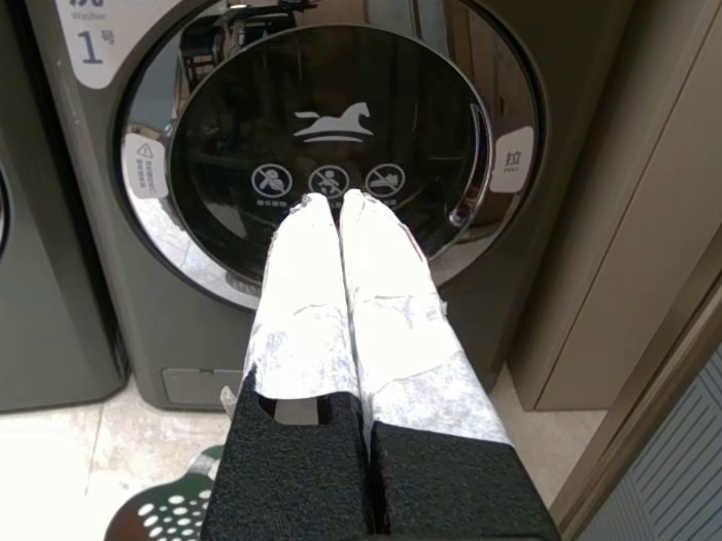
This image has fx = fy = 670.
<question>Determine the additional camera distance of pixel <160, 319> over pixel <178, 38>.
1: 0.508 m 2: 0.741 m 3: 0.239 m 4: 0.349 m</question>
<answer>4</answer>
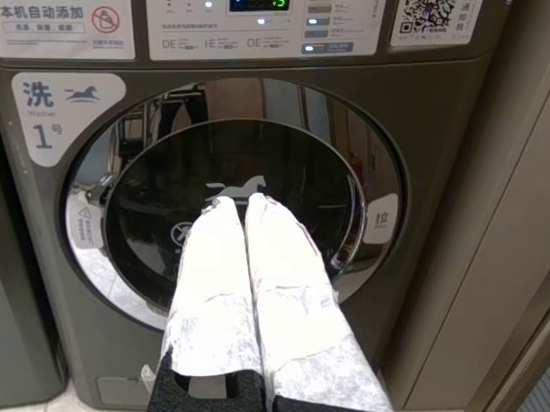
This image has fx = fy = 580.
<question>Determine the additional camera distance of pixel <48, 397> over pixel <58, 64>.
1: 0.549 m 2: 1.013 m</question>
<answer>1</answer>
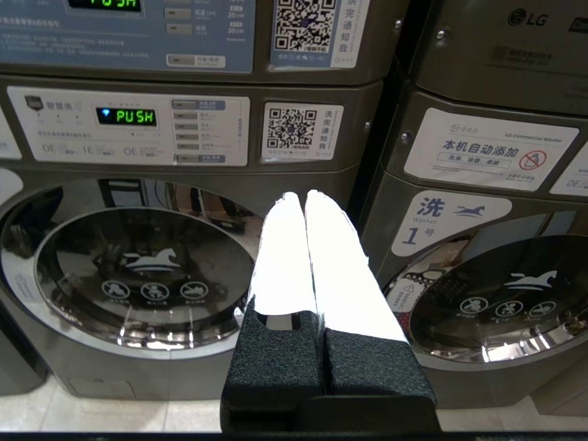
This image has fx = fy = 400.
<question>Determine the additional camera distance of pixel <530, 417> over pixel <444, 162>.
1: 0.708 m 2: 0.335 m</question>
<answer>1</answer>
